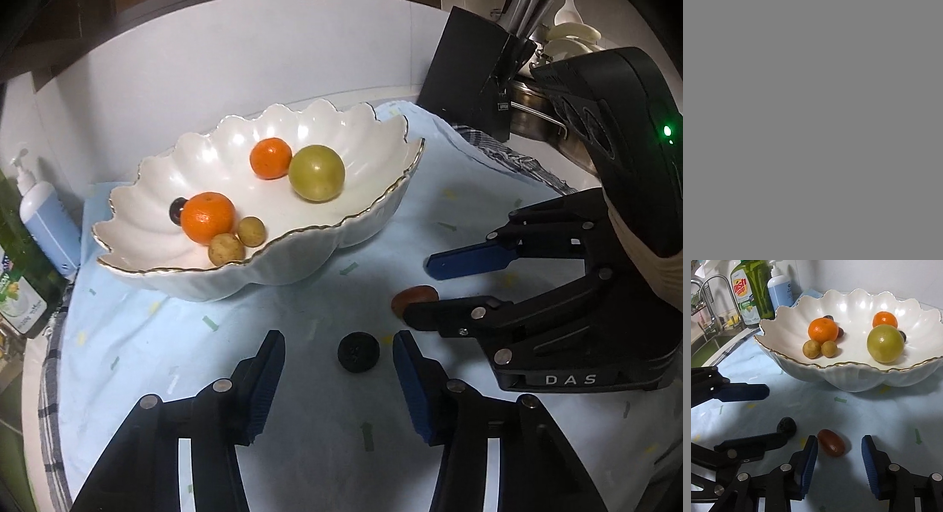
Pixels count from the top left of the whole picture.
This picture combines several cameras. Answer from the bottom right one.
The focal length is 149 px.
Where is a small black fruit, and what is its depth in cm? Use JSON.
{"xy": [788, 425], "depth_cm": 13.6}
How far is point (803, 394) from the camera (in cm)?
17.3
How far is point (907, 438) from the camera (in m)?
0.128
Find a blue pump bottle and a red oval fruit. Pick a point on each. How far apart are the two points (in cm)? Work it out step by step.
Blue pump bottle: at (780, 289), depth: about 28.3 cm
Red oval fruit: at (831, 442), depth: about 12.5 cm
Offset in the image plane: about 34.8 cm
Depth offset = 28.3 - 12.5 = 15.8 cm
Straight-line distance = sqrt(offset in the image plane^2 + depth offset^2) = sqrt(34.8^2 + 15.8^2) = 38.2 cm
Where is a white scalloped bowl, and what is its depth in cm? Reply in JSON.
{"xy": [854, 380], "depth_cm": 11.1}
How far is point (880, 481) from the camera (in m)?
0.070
